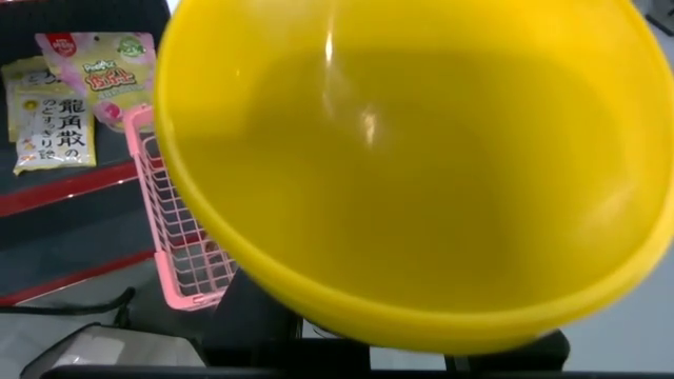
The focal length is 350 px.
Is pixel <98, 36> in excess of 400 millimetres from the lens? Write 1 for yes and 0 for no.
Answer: 1
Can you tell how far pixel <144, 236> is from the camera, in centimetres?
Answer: About 103.0 centimetres
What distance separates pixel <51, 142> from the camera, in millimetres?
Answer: About 653 millimetres
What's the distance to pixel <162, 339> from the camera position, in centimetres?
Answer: About 84.8 centimetres
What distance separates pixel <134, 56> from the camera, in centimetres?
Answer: About 58.7 centimetres
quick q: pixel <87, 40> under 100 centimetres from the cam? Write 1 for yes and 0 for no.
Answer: 1
